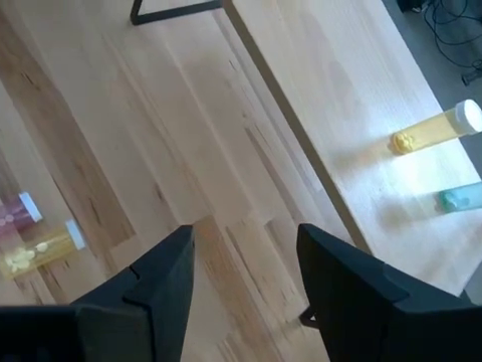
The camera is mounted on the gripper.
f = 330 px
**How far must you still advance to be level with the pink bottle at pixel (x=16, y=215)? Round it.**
0.15 m

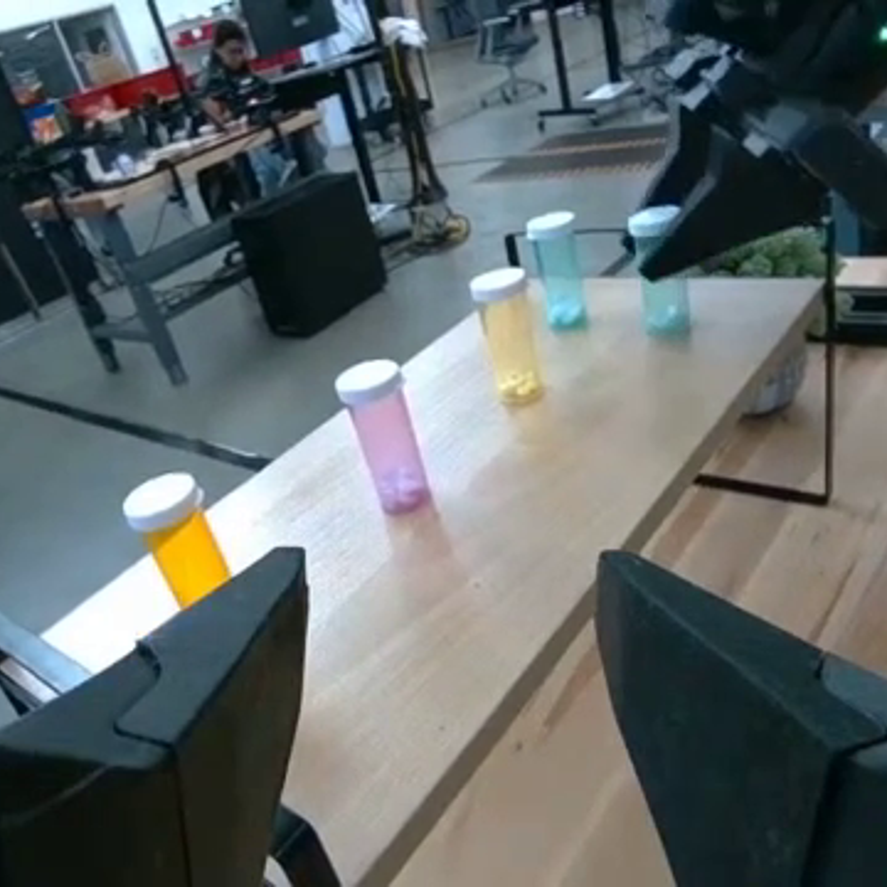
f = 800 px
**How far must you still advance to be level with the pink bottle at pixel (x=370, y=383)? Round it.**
0.21 m

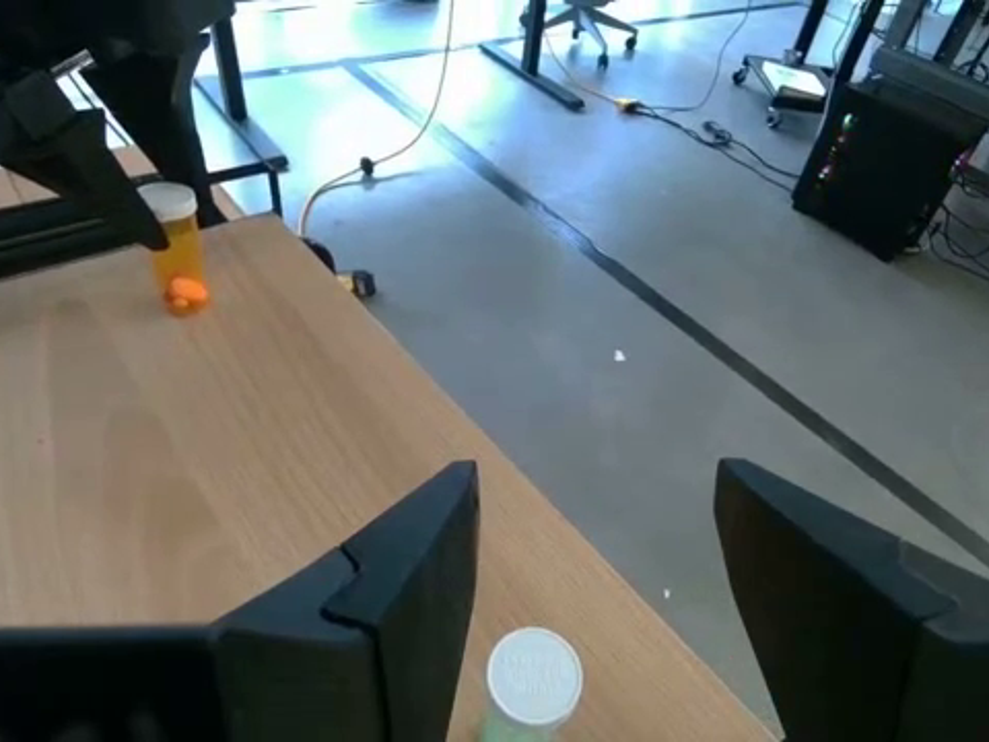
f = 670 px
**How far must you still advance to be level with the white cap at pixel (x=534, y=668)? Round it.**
0.04 m

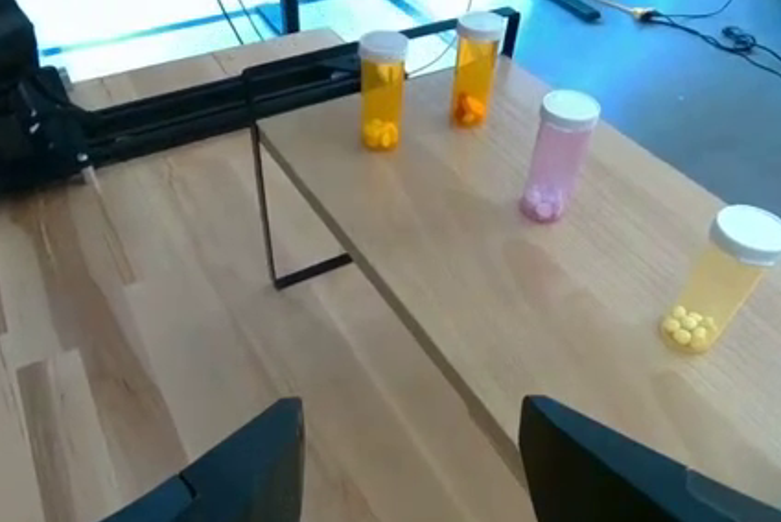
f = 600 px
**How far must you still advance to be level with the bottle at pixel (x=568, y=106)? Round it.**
0.19 m

